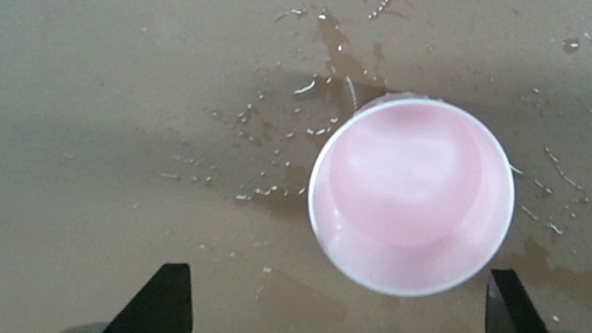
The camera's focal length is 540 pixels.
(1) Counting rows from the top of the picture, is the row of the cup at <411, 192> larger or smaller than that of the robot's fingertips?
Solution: smaller
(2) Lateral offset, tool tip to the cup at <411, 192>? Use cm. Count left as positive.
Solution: -2.9
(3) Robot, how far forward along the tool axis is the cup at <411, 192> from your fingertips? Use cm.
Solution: 11.0
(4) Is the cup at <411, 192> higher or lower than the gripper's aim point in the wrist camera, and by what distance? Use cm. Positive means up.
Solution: 0.5
